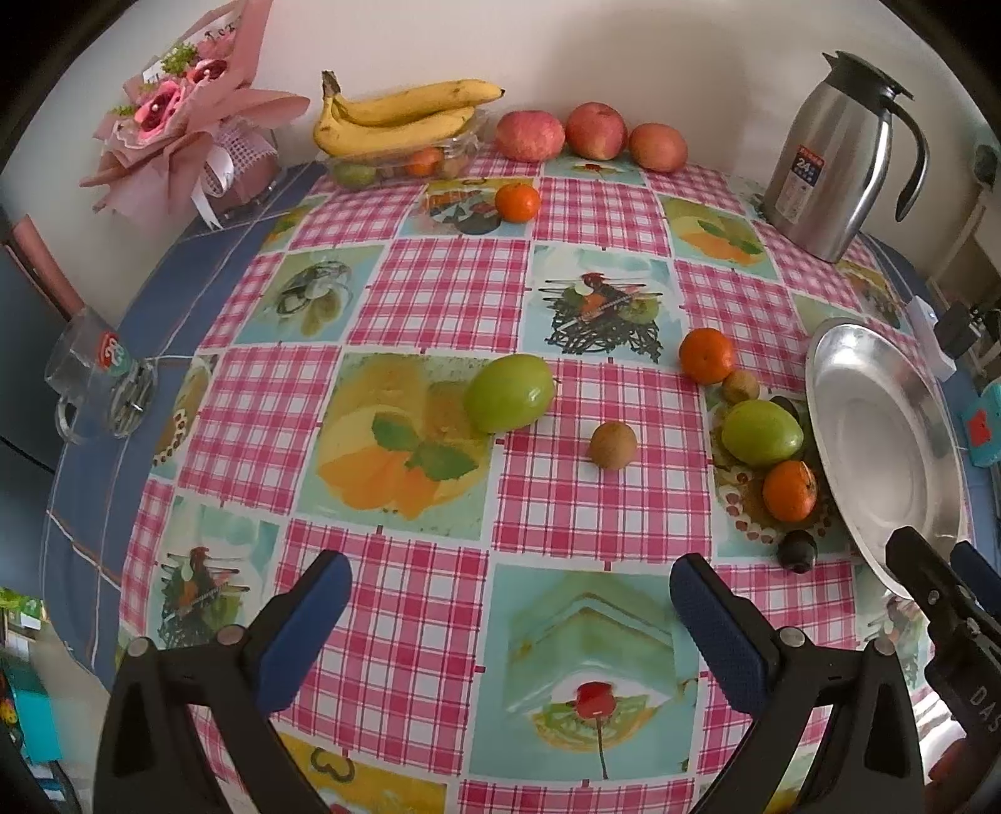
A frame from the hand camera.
(1) Estimate the distance between the camera and the tangerine at (519, 201). Use metres. Round it.
Solution: approx. 0.28 m
(2) Would the brown fruit at (613, 442) go between two walls 0.01 m apart? (yes/no)
Solution: no
(3) How far off is the brown fruit at (613, 442) from whoever took this picture? Use metres. Round it.
Solution: approx. 0.19 m
